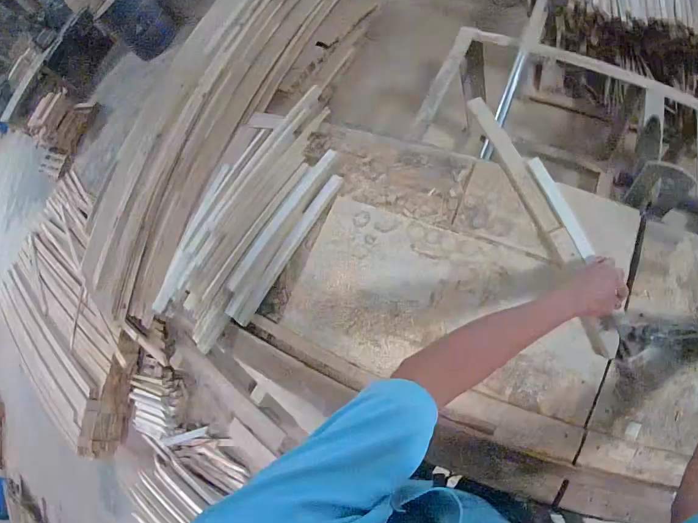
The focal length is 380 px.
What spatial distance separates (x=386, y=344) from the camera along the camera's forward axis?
2.178ft

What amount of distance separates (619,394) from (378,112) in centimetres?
171.7

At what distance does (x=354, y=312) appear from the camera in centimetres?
70.3

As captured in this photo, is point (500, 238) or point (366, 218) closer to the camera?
point (500, 238)

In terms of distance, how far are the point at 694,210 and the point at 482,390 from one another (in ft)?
2.114

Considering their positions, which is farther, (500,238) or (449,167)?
(449,167)

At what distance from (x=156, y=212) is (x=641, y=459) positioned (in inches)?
77.70

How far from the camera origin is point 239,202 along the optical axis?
826 millimetres

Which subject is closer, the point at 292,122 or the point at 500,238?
the point at 500,238

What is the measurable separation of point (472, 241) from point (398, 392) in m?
0.408

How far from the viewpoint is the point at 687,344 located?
456mm

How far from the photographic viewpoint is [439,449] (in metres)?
0.559

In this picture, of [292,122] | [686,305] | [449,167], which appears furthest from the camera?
[292,122]

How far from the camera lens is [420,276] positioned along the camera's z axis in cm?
68.0

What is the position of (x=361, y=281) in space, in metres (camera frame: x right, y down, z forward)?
(0.024, 0.038, 0.716)

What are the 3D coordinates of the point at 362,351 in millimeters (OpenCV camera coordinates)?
(23, 165, 675)

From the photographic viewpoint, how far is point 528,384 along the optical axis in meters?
0.557

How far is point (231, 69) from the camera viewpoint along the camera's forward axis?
1.640 m

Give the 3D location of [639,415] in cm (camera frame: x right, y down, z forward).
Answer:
(48.6, 28.0, 46.3)

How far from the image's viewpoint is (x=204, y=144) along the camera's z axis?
1.695m

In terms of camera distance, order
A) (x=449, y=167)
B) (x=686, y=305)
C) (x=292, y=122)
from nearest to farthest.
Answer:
(x=686, y=305) → (x=449, y=167) → (x=292, y=122)

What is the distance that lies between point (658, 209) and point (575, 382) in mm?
423

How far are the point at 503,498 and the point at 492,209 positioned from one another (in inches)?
20.94
